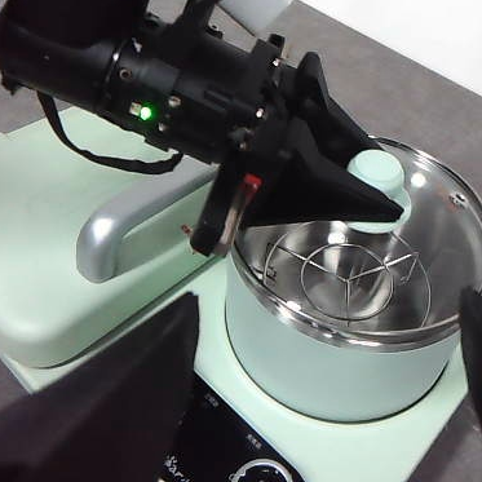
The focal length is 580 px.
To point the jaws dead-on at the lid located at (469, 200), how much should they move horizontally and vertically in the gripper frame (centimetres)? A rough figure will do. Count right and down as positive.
[9, 8]

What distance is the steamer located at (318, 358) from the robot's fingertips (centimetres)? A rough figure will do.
19

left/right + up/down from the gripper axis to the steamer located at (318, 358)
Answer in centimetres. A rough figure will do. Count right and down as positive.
[-1, 13]

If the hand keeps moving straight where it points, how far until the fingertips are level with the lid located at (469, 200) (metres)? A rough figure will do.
0.22

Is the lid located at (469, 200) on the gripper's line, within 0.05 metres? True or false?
False.

